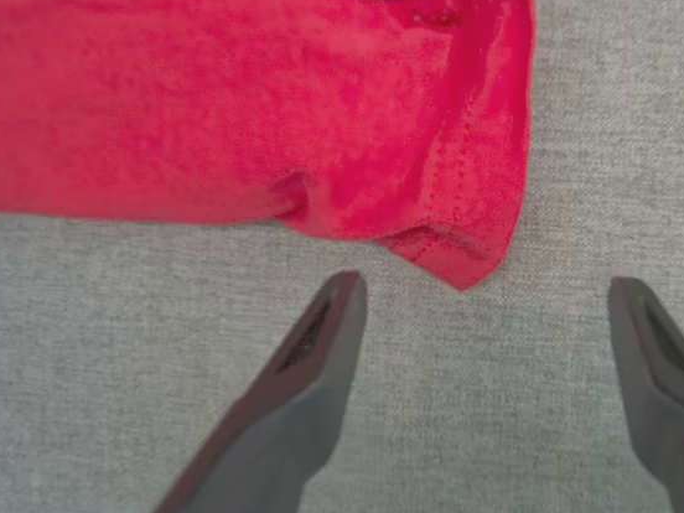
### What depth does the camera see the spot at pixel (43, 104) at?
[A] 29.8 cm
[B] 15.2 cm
B

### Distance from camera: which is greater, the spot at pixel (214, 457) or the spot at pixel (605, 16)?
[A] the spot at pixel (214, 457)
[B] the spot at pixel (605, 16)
B

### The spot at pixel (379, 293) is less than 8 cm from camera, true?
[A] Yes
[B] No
B

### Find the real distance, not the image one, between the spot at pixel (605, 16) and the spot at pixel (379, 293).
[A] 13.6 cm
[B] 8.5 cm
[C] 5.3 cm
B

